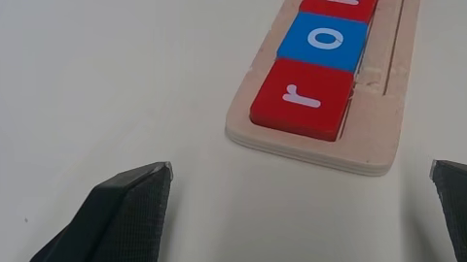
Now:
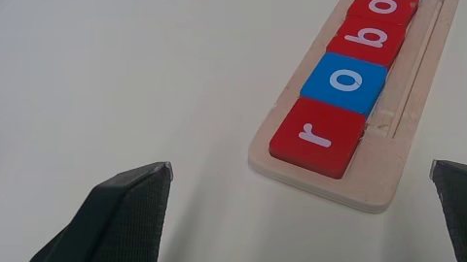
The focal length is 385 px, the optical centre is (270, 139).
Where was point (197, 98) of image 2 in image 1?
[156, 72]
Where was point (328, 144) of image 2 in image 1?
[317, 104]
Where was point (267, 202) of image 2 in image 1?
[252, 176]
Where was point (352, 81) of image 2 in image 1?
[333, 38]
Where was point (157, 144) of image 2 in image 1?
[114, 124]
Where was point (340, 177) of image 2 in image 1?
[334, 139]
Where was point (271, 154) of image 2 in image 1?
[253, 121]
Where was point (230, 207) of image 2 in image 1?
[209, 186]
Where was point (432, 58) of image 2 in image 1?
[410, 14]
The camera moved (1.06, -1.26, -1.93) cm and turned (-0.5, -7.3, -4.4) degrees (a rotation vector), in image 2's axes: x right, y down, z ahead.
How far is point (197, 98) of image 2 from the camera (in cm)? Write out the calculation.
In image 1: (156, 72)
Lens distortion: small
With the camera's turn undone = (156, 72) rotated by (0.5, 7.3, 4.4) degrees = (213, 64)
Shift in y = 64 - 98 = -34 px
Pixels from centre = 64 - 139 = -75 px
Depth = (focal length * move down - pixels from centre * move ahead) / shift = (385 * (-1.26) - (-75) * (-1.93)) / (-34) = (-485.1 - 144.75) / (-34) = -629.85 / (-34) = 18.5 cm
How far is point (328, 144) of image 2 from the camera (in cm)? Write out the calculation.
In image 1: (317, 104)
Lens distortion: small
With the camera's turn undone = (317, 104) rotated by (0.5, 7.3, 4.4) degrees = (371, 105)
Shift in x = 371 - 328 = 43 px
Pixels from centre = 371 - 270 = 101 px
Depth = (focal length * move right - pixels from centre * move ahead) / shift = (385 * 1.06 - 101 * (-1.93)) / 43 = (408.1 - (-194.93)) / 43 = 603.03 / 43 = 14.0 cm
